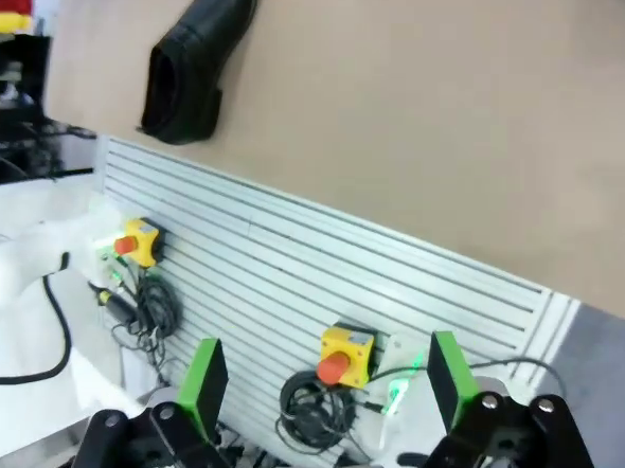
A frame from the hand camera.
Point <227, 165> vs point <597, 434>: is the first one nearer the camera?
yes

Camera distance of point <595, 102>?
273 millimeters

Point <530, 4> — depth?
280 millimeters

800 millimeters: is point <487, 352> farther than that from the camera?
no

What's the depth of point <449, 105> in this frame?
344 millimeters

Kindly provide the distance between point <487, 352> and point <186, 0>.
673 millimeters

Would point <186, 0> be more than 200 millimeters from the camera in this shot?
yes

